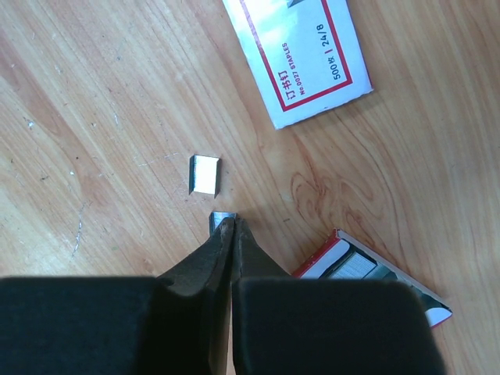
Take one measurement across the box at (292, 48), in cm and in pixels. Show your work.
Actual size ~ 3.8 cm
Endpoints: (249, 65), (352, 25)
Apparent size = sqrt((352 - 249)**2 + (65 - 25)**2) = 110 px
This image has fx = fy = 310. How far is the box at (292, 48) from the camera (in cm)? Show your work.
Depth = focal length * actual size / apparent size = 310 * 3.8 / 110 = 10.7 cm
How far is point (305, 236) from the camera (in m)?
0.15
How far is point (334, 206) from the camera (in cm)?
14.2
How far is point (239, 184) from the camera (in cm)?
14.4
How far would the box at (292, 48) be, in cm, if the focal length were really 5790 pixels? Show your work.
Depth = focal length * actual size / apparent size = 5790 * 3.8 / 110 = 200.0 cm
